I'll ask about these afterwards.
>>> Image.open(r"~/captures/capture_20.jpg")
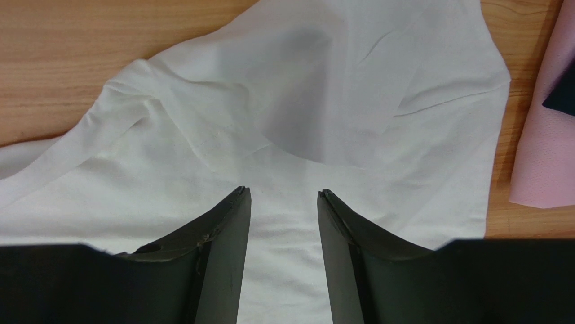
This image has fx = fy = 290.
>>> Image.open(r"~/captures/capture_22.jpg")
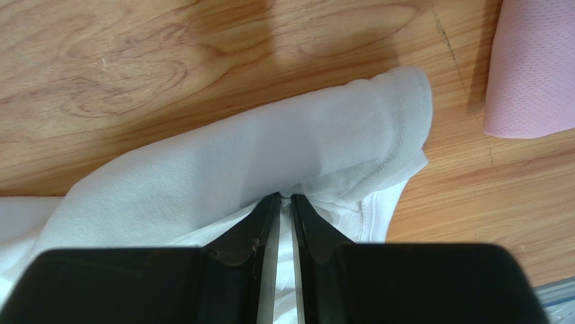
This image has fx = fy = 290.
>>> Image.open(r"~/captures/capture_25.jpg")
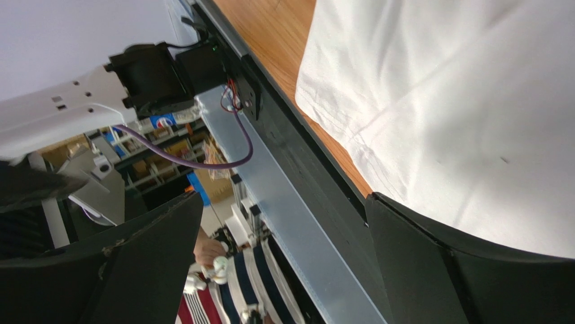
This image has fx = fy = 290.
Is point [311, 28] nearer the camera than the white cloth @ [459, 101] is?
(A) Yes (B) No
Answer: (B) No
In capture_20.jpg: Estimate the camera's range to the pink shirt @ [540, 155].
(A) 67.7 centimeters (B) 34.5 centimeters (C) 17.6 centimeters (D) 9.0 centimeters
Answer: (C) 17.6 centimeters
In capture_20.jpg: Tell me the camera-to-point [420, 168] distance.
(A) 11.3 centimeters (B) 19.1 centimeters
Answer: (B) 19.1 centimeters
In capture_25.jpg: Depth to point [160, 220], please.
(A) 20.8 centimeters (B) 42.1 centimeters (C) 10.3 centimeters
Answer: (C) 10.3 centimeters
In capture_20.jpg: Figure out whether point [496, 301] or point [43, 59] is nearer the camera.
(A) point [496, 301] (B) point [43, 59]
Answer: (A) point [496, 301]
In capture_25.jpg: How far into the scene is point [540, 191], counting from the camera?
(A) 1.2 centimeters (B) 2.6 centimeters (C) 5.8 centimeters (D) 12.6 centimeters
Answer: (D) 12.6 centimeters
